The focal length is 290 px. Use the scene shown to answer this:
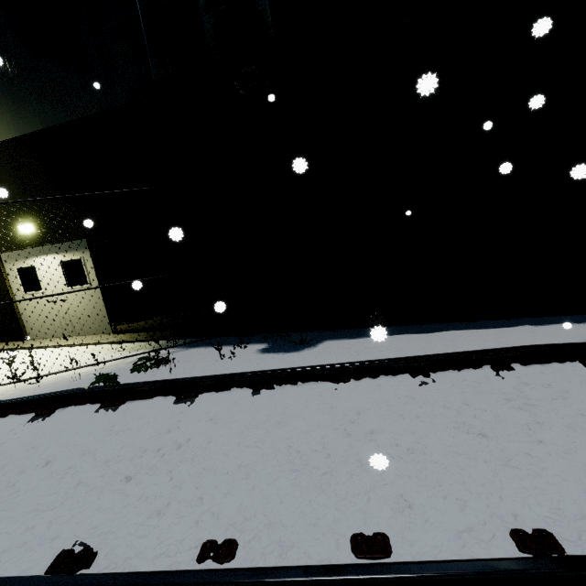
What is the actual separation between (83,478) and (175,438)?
2.34 feet

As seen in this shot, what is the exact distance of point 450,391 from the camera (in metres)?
2.86

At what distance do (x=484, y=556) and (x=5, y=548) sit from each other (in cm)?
279

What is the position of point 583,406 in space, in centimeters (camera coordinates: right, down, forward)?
(244, 95, 246)

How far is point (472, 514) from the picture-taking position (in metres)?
1.67

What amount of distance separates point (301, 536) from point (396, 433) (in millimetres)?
1114

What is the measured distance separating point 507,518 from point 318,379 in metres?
1.98

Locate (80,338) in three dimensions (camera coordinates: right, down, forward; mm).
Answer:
(-5608, 1194, 7719)

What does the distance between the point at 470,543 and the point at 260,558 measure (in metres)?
1.11

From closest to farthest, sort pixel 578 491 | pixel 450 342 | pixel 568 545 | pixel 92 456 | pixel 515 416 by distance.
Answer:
pixel 568 545 < pixel 578 491 < pixel 515 416 < pixel 92 456 < pixel 450 342

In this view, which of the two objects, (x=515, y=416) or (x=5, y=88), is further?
(x=5, y=88)

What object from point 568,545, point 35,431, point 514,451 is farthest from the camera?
point 35,431

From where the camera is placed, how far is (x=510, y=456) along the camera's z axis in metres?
2.04

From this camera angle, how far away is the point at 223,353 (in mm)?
4895

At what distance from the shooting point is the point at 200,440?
2641mm

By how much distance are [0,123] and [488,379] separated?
10839mm

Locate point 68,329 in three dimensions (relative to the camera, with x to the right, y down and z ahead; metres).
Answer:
(-6.13, 0.99, 7.99)

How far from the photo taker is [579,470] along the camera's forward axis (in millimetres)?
1862

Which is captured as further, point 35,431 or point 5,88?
point 5,88

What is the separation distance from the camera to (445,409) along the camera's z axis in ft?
8.57

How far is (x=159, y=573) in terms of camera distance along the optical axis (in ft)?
4.69

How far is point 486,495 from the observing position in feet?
5.81
